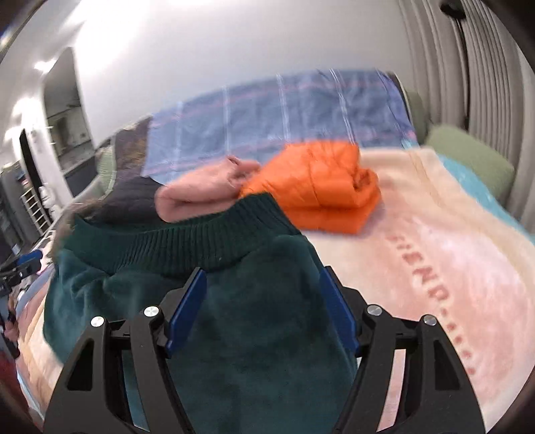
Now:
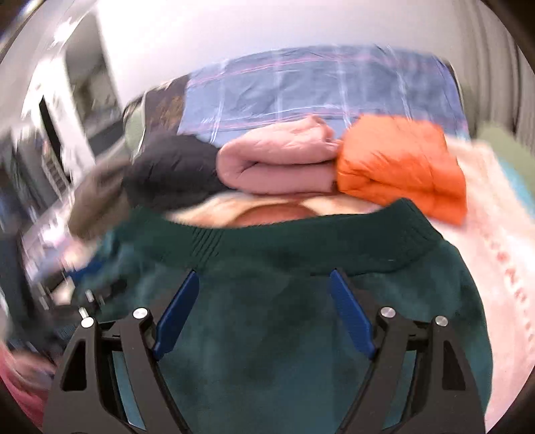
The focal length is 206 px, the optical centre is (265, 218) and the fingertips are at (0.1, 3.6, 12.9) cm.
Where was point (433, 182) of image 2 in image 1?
[317, 199]
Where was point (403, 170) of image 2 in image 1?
[287, 193]
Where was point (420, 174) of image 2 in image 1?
[304, 194]
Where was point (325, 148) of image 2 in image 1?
[230, 185]
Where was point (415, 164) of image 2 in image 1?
[299, 186]
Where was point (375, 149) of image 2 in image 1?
[266, 180]
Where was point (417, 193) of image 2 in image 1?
[306, 211]
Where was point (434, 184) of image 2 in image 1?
[318, 200]
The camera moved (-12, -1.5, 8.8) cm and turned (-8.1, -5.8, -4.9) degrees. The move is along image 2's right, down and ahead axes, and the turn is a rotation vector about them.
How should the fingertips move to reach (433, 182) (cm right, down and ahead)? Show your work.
Same point in image 1: (317, 199)
Lens distortion: too large to triangulate
Depth ≈ 21.4 cm
Right of the camera ≈ 23.7 cm
Down from the camera ≈ -5.1 cm
Offset = (right, down, depth) - fingertips = (23.7, -5.1, 21.4) - (0.1, 3.6, 12.9) = (23.6, -8.7, 8.5) cm
Would the fingertips close on that exact spot? no
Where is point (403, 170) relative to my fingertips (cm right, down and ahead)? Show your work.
Same point in image 1: (287, 193)
Lens distortion: too large to triangulate
Depth ≈ 23.8 cm
Right of the camera ≈ 19.6 cm
Down from the camera ≈ -6.9 cm
Offset = (right, down, depth) - fingertips = (19.6, -6.9, 23.8) - (0.1, 3.6, 12.9) = (19.5, -10.5, 10.9) cm
Would the fingertips close on that exact spot? no
